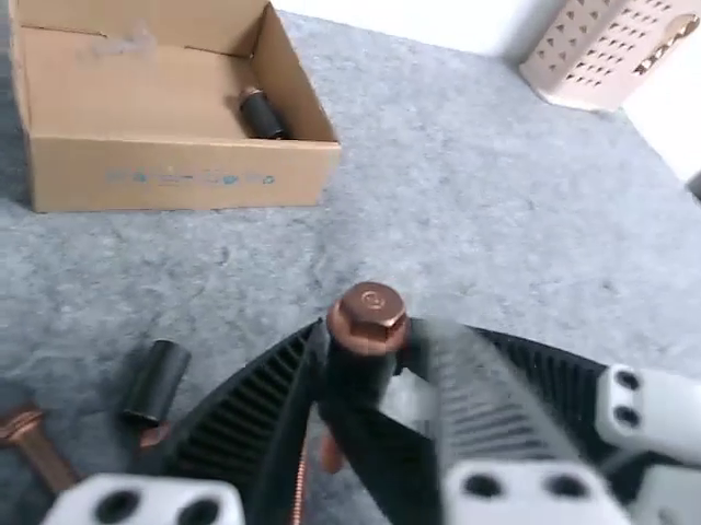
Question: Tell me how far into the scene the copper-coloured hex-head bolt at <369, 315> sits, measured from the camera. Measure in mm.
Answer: 111 millimeters

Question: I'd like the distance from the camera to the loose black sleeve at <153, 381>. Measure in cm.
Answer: 20.1 centimeters

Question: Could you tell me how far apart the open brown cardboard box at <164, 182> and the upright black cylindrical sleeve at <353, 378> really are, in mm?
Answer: 174 millimeters

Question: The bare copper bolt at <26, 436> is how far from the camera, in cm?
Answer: 17.7 centimeters

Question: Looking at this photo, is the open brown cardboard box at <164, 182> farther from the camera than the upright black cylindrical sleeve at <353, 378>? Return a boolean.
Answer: true

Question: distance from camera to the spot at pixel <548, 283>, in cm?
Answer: 36.1 centimeters

